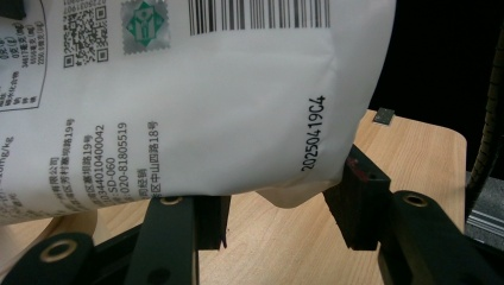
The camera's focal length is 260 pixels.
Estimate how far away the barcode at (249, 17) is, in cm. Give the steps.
True span ~ 3.4 cm
Edge pixels: (189, 17), (329, 17)
Span in the image = 329 - 189 = 140 px
Depth = focal length * true span / span in the image = 260 * 3.4 / 140 = 6.3 cm
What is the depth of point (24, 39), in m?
0.072
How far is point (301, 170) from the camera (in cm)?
6.8
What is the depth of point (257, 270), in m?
0.179
